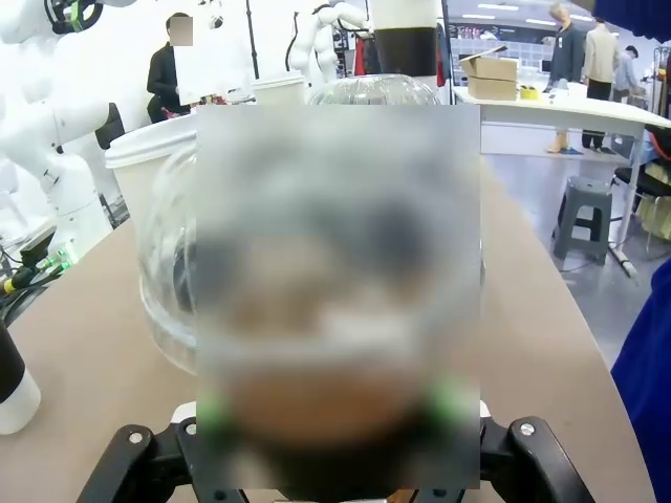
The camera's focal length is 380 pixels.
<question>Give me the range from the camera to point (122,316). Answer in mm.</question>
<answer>330mm</answer>
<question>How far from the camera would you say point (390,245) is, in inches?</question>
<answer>3.3in</answer>
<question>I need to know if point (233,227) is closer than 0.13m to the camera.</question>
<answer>Yes</answer>
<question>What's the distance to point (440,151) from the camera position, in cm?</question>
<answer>8.3cm</answer>
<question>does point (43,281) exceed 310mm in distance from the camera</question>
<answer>Yes</answer>
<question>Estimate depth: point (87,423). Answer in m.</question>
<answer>0.215m</answer>
